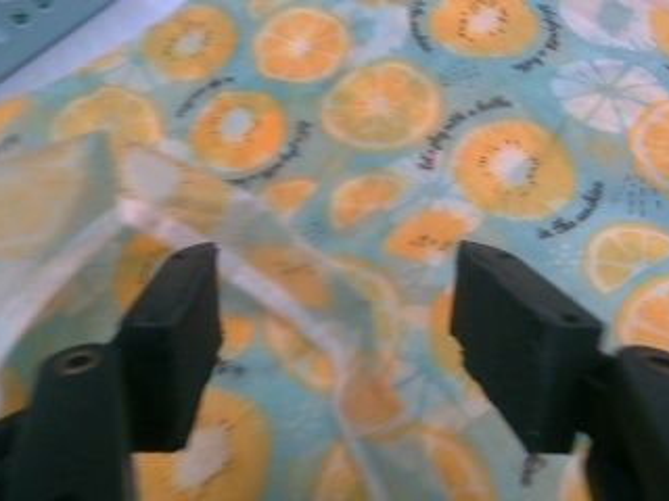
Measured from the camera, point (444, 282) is 0.17 m away.
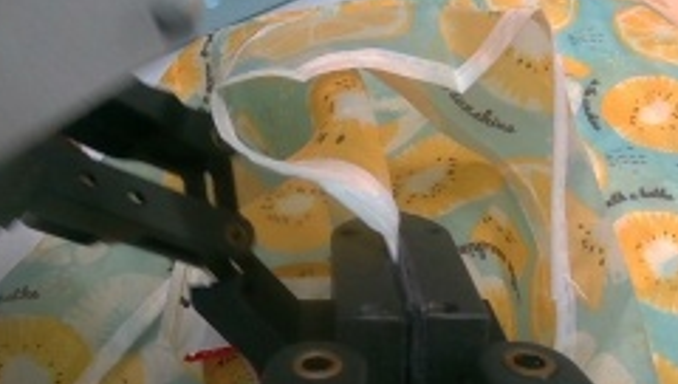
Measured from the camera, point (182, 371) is 0.22 m away.
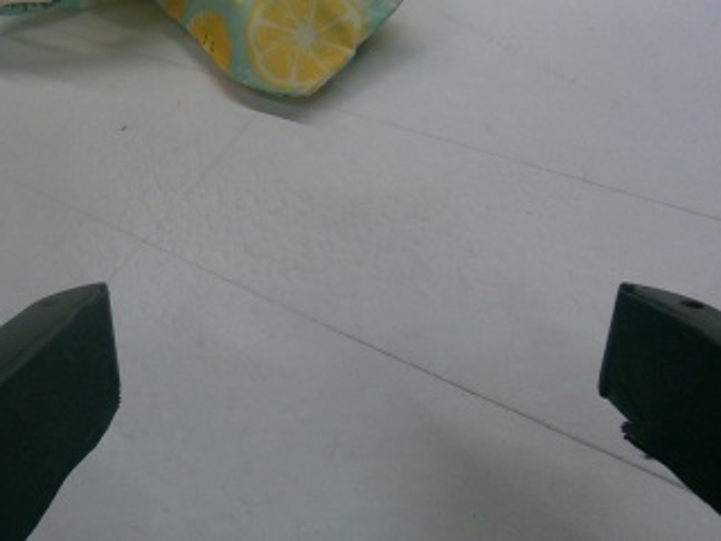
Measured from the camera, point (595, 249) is 0.17 m away.
